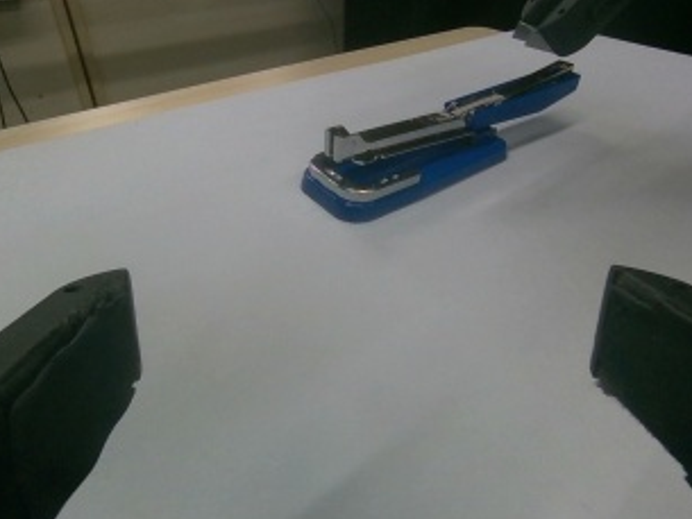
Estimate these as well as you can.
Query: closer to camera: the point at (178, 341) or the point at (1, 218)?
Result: The point at (178, 341).
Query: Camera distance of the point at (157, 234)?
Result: 25.2 centimetres.
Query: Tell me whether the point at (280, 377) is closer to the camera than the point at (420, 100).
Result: Yes.
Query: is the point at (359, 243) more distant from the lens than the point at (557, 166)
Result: No.
